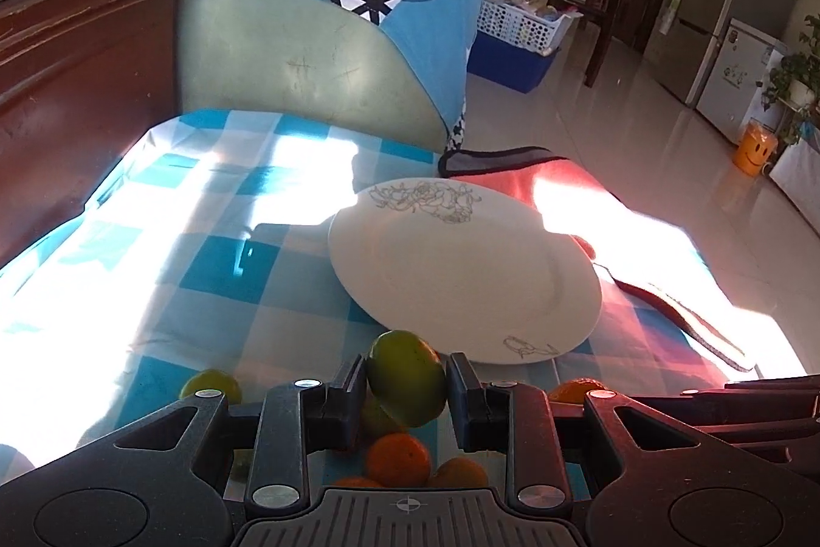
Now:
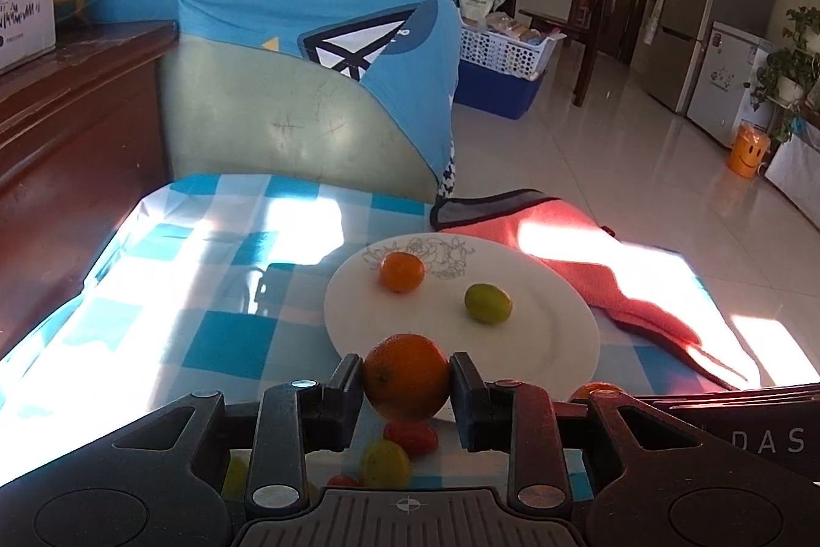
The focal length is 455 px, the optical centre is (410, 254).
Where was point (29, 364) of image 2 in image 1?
[22, 282]
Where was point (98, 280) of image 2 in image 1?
[99, 204]
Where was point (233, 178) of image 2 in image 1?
[244, 114]
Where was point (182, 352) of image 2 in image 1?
[179, 274]
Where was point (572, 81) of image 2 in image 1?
[584, 63]
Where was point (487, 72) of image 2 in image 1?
[500, 44]
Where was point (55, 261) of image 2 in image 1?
[57, 181]
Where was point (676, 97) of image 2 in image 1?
[687, 89]
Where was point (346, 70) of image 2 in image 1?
[366, 14]
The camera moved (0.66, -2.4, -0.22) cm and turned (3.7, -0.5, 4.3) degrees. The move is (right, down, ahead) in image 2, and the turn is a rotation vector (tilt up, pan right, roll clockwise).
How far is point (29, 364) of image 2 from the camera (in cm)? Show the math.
In image 1: (22, 282)
Lens distortion: too large to triangulate
Depth ≈ 23.5 cm
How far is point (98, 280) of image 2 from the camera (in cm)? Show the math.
In image 1: (99, 204)
Lens distortion: too large to triangulate
Depth ≈ 32.2 cm
